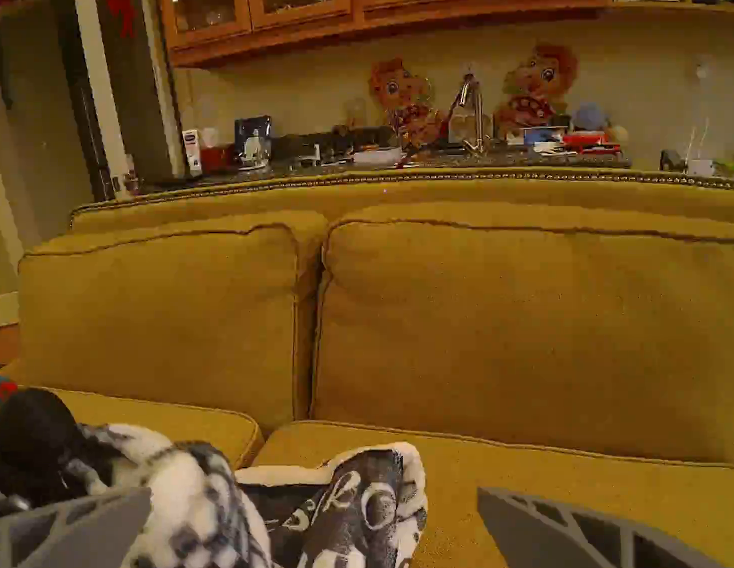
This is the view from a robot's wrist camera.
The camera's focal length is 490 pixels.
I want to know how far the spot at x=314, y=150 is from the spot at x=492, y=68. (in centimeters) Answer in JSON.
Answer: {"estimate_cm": 80.4}
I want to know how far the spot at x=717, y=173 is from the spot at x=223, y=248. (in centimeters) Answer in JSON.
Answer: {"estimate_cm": 173.6}
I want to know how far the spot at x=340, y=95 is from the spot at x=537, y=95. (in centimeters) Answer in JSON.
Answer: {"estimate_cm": 83.0}
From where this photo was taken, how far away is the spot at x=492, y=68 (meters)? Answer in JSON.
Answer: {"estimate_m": 2.041}
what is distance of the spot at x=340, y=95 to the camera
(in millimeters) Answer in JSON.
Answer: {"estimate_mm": 2247}
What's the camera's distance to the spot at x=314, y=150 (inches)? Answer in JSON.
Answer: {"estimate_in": 87.9}
